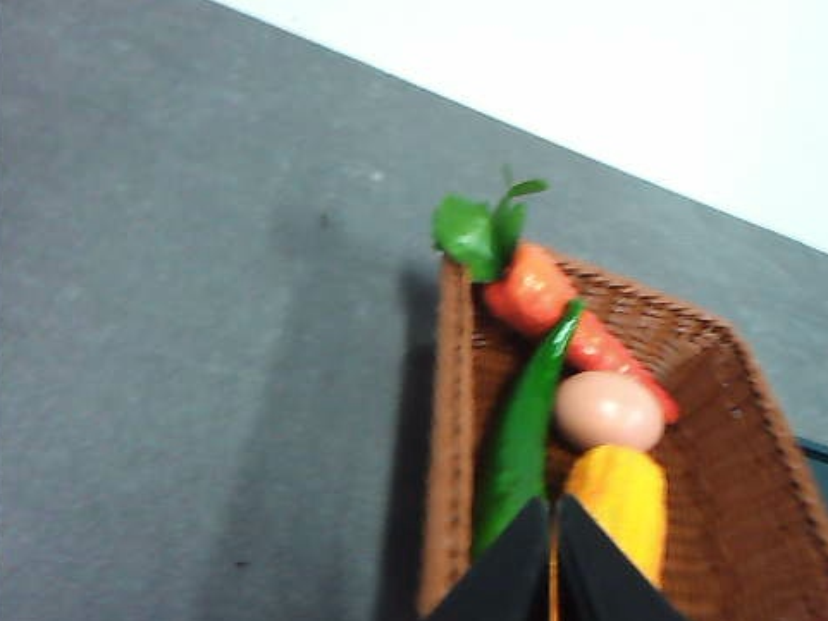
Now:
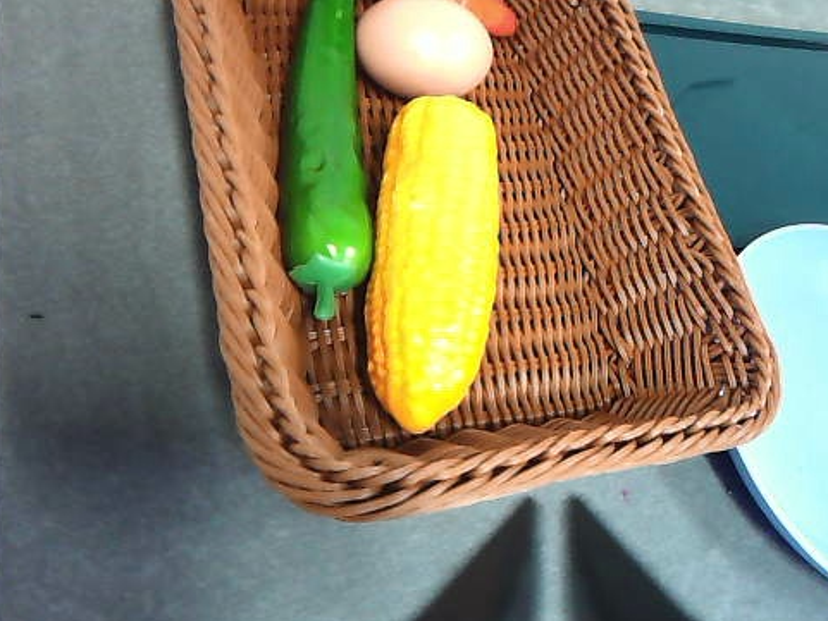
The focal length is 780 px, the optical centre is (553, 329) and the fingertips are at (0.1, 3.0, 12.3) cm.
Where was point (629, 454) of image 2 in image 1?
out of view
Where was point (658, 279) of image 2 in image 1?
out of view
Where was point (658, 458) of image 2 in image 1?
out of view
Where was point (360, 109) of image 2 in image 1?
[545, 452]
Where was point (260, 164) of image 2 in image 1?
[469, 469]
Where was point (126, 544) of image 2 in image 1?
out of view
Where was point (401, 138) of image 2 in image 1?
[586, 472]
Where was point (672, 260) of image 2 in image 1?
out of view
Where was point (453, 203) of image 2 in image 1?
[628, 531]
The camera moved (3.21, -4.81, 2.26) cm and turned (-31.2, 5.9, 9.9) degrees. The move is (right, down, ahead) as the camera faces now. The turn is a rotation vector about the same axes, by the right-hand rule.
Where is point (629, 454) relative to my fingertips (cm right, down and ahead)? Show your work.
Same point in image 1: out of view, so can't triangulate
Depth ≈ 25.8 cm
Right of the camera = (x - centre x) · depth / focal length = (629 - 553) · 25.8 / 780 = 2.5 cm
Down from the camera = (y - centre y) · depth / focal length = (454 - 329) · 25.8 / 780 = 4.1 cm
Offset = (right, down, depth) - fingertips = (2.5, 4.1, 25.8) - (0.1, 3.0, 12.3) = (2.4, 1.1, 13.5) cm
Between the fingers? no
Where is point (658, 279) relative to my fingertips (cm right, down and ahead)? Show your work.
Same point in image 1: out of view, so can't triangulate
Depth ≈ 33.5 cm
Right of the camera = (x - centre x) · depth / focal length = (658 - 553) · 33.5 / 780 = 4.5 cm
Down from the camera = (y - centre y) · depth / focal length = (279 - 329) · 33.5 / 780 = -2.1 cm
Offset = (right, down, depth) - fingertips = (4.5, -2.1, 33.5) - (0.1, 3.0, 12.3) = (4.4, -5.1, 21.2) cm
Between the fingers? no
